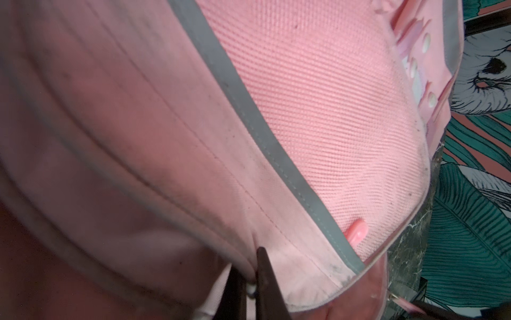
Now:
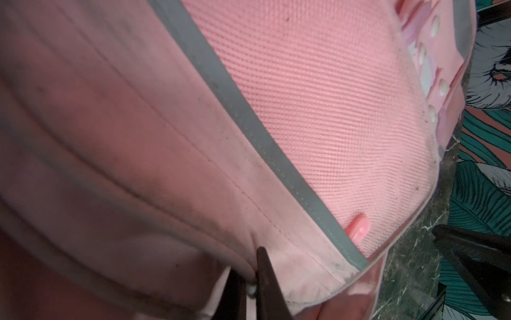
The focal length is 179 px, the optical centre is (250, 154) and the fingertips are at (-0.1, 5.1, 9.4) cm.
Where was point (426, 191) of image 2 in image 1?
[418, 197]
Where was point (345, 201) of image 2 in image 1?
[344, 204]
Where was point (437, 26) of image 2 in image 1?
[428, 43]
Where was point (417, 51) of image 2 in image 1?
[409, 65]
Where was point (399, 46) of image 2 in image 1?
[394, 59]
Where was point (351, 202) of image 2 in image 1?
[350, 205]
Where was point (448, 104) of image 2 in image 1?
[436, 116]
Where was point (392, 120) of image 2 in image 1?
[387, 127]
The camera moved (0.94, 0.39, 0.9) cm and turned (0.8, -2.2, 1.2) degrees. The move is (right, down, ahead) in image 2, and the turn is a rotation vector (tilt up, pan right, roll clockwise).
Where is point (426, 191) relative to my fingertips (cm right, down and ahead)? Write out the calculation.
Same point in image 1: (418, 197)
Lens distortion: small
With the camera's turn undone = (418, 197) rotated by (-0.8, 2.2, -1.2) degrees = (433, 198)
Parallax in x = 433 - 426 = 7 px, too small to triangulate
Estimated depth ≈ 14.8 cm
Right of the camera ≈ 14.7 cm
Down from the camera ≈ 2.9 cm
From the fingertips = (right, down, depth) - fingertips = (14.7, 2.9, 14.8) - (-0.1, 5.1, 9.4) = (14.8, -2.2, 5.4) cm
Between the fingers? no
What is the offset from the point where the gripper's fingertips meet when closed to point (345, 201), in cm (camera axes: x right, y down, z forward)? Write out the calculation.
Same point in image 1: (344, 204)
Lens distortion: small
With the camera's turn undone = (344, 204) rotated by (-0.8, 2.2, -1.2) degrees = (354, 206)
Parallax in x = 354 - 345 = 9 px, too small to triangulate
Estimated depth ≈ 11.1 cm
Right of the camera ≈ 6.0 cm
Down from the camera ≈ 2.7 cm
From the fingertips = (right, down, depth) - fingertips = (6.0, 2.7, 11.1) - (-0.1, 5.1, 9.4) = (6.1, -2.4, 1.7) cm
Between the fingers? no
